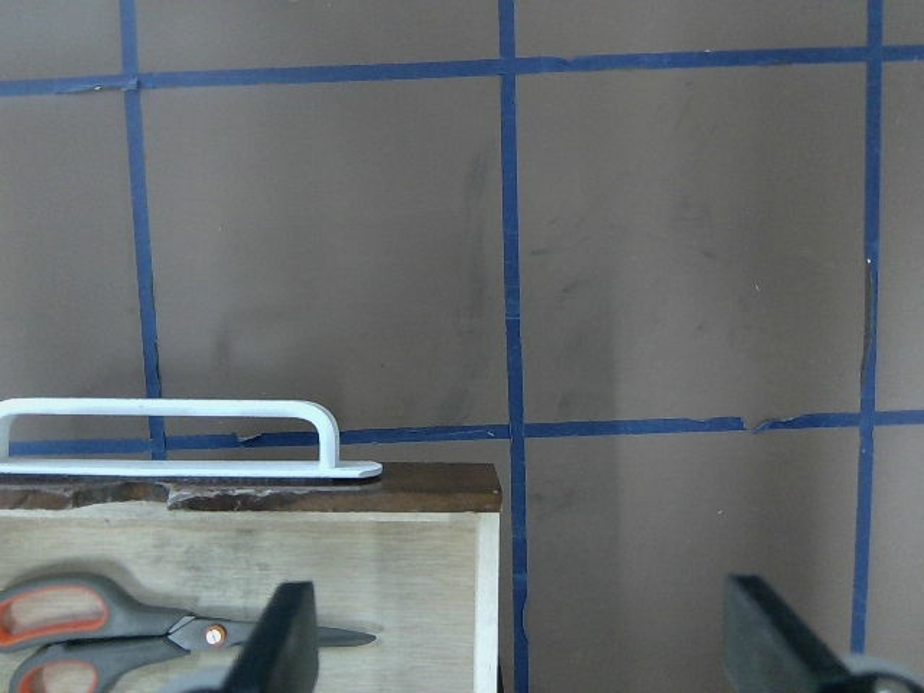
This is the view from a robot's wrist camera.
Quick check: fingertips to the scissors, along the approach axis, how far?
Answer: about 17.5 cm
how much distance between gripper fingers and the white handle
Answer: about 16.7 cm
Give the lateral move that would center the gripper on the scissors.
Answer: left 20.3 cm
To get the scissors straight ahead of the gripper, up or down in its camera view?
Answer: down
